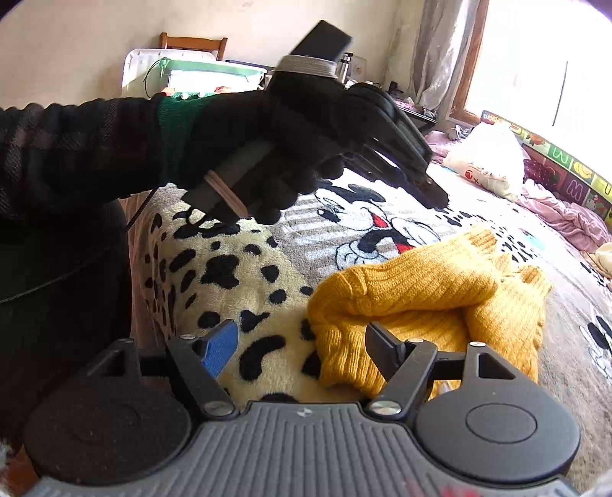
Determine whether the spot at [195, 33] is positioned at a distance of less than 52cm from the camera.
No
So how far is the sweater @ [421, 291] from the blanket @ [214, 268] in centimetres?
Around 17.1cm
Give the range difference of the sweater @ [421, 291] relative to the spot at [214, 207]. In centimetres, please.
Around 4.1cm
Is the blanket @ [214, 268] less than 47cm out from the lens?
Yes
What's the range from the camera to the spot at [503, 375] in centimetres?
Around 6.3cm
